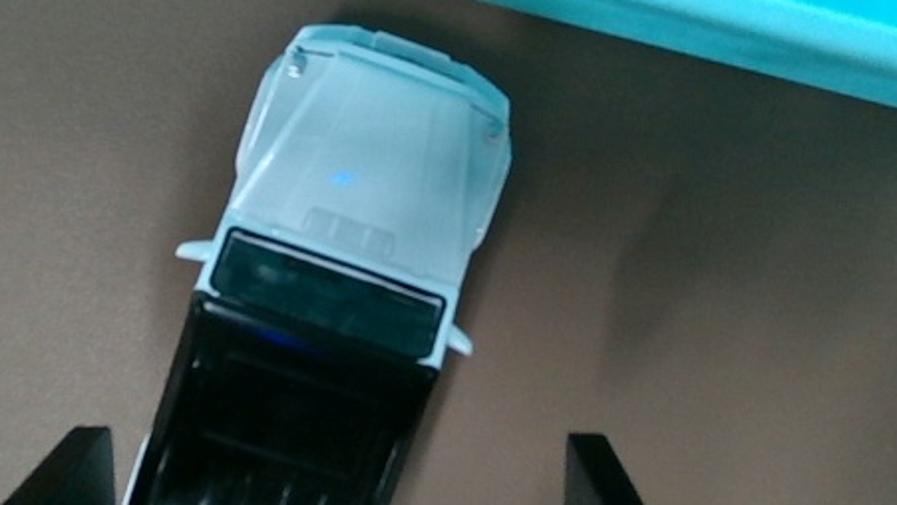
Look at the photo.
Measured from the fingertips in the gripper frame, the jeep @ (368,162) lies 0.6 cm to the right, 6.3 cm up and 1.3 cm back.
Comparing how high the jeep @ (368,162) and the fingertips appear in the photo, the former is higher.
